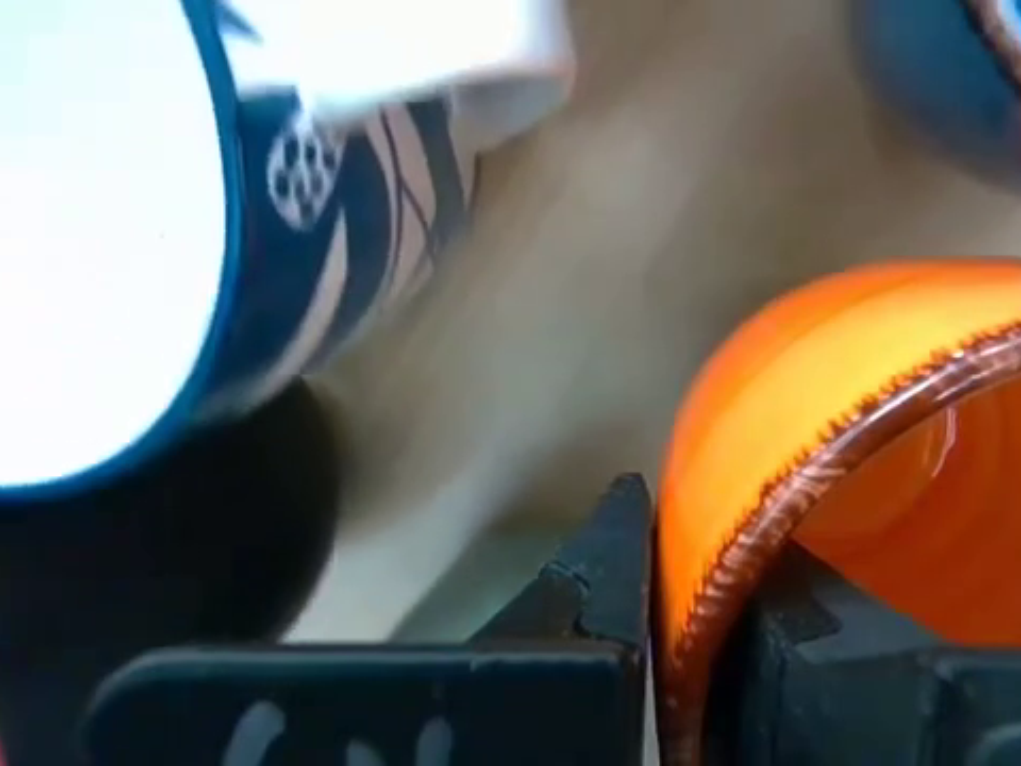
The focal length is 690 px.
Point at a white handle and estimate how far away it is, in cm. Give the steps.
Location: (366, 54)
Edges: (235, 74), (573, 74)
Apparent span = 573 - 235 = 338 px
True span ≈ 3.7 cm
Depth = focal length × true span / apparent span = 690 × 3.7 / 338 = 7.6 cm
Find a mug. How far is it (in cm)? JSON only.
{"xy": [207, 152], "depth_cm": 6.6}
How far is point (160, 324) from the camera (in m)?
0.073
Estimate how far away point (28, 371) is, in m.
0.080
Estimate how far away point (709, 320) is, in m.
0.168
